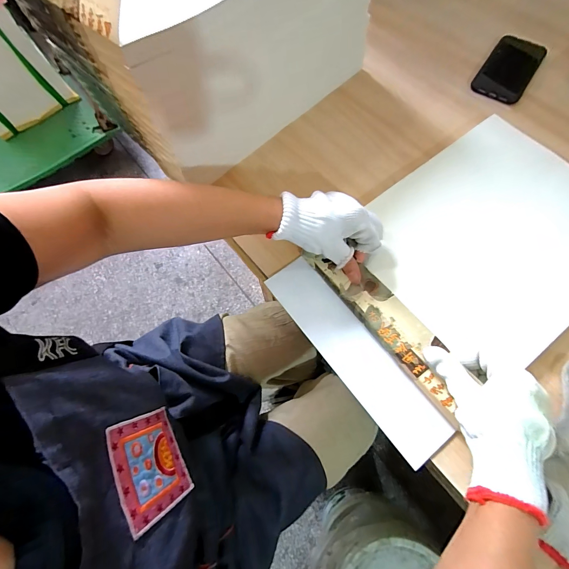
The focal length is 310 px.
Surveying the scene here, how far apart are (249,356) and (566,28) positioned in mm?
791

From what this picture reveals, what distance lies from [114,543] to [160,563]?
0.135ft

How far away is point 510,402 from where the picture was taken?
0.272 m

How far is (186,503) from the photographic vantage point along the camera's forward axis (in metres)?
0.284

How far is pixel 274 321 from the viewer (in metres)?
0.535

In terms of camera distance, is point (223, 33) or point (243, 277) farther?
point (243, 277)

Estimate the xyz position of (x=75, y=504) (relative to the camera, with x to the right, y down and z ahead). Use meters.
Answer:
(-0.124, 0.131, 0.184)

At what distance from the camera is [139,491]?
0.247 metres

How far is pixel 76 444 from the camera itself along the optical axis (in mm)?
217

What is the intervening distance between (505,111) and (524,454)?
0.497 meters

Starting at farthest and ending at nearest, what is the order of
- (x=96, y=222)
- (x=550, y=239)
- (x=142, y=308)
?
(x=142, y=308)
(x=550, y=239)
(x=96, y=222)

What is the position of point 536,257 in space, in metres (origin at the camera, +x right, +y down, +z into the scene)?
(0.313, -0.034, 0.383)

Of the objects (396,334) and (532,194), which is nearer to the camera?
(396,334)

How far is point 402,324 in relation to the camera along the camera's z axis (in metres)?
0.348

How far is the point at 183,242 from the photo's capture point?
35.9 centimetres

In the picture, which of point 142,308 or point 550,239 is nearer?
point 550,239

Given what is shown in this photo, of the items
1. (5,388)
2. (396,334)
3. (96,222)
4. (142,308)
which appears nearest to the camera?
(5,388)

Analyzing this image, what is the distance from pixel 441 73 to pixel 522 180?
260 millimetres

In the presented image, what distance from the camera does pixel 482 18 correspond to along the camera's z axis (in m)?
0.568

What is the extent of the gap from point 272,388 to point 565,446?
660 millimetres

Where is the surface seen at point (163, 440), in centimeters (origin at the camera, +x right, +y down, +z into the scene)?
(-11.5, 14.9, 29.5)

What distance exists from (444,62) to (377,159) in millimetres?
255

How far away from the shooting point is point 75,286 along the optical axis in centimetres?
127.6
